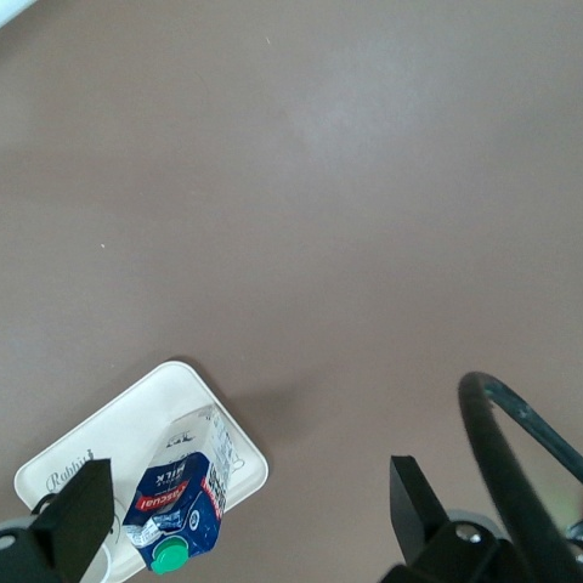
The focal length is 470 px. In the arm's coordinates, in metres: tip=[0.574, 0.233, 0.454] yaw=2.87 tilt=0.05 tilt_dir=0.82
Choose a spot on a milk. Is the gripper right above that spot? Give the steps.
Milk: at (175, 504)
Spot straight below the gripper: (278, 283)
Offset right in the picture ≈ -0.088 m
Offset up in the picture ≈ -0.165 m
Picture right, in the arm's axes = (cos(yaw), sin(yaw)) = (cos(2.87), sin(2.87)) = (-0.963, 0.268)
Picture up, in the arm's axes = (-sin(yaw), cos(yaw)) = (-0.268, -0.963)
Move = offset right * picture right + offset up * picture up = -0.088 * (-0.963, 0.268) + (-0.165) * (-0.268, -0.963) = (0.129, 0.135) m
Goal = tip + move = (0.574, 0.233) + (0.129, 0.135) = (0.703, 0.368) m
Length of the move = sqrt(0.129^2 + 0.135^2) = 0.187 m
Lined up (within 0.02 m)? 0.187 >= 0.02, so no
